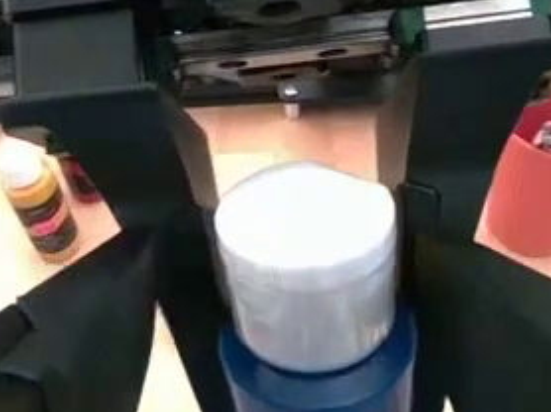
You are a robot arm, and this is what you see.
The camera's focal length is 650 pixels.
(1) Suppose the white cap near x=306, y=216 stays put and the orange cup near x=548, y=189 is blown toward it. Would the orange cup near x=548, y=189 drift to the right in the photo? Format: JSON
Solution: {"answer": "no"}
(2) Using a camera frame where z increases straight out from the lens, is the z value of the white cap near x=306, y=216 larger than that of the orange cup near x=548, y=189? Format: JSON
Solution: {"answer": "no"}
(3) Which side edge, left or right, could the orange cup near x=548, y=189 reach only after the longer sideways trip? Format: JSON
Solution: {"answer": "left"}
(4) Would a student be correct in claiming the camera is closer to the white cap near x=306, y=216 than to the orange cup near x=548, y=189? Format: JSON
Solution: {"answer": "yes"}
